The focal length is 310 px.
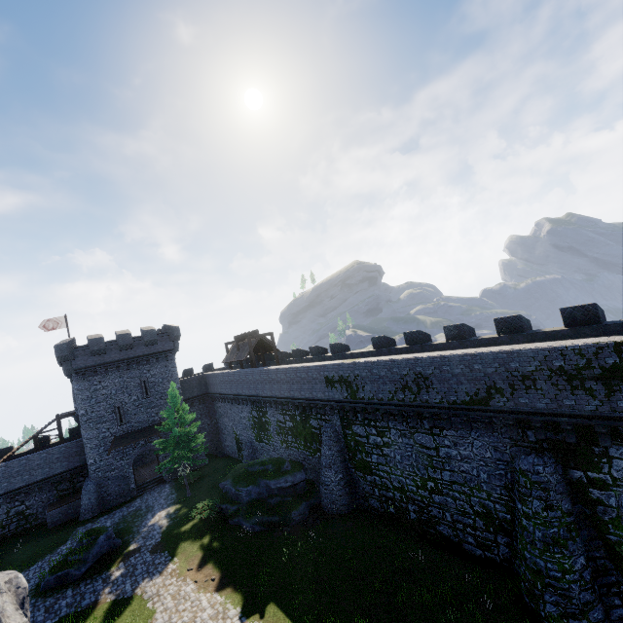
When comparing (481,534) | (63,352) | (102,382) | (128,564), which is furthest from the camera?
(102,382)

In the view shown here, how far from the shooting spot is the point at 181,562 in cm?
2017

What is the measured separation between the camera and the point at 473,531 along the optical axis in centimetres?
1580

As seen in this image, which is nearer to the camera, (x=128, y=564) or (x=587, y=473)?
(x=587, y=473)

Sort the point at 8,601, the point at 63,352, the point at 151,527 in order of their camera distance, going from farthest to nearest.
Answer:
the point at 63,352 > the point at 151,527 > the point at 8,601

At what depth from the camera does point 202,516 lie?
77.5ft

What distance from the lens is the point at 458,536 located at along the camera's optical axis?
16500mm

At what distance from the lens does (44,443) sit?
3466 cm

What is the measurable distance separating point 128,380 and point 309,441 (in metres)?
21.9

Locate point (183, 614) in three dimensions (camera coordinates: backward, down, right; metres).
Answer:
(-15.88, 15.46, -6.53)

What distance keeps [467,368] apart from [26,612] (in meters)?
20.2

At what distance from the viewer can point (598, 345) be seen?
10.8 meters

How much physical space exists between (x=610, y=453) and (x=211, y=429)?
1580 inches

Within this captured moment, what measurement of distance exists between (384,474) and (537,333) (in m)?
12.3

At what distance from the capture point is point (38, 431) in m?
32.3

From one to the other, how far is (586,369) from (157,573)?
2557 centimetres

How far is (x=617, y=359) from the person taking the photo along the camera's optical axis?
413 inches

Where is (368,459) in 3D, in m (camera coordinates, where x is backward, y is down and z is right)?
(-20.84, 9.93, 3.81)

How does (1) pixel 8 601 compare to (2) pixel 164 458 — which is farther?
(2) pixel 164 458

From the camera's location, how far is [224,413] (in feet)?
129

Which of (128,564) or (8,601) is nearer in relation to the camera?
(8,601)

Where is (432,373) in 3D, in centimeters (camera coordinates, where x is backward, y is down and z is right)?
(-1581, 314, 615)

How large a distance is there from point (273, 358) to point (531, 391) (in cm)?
2751
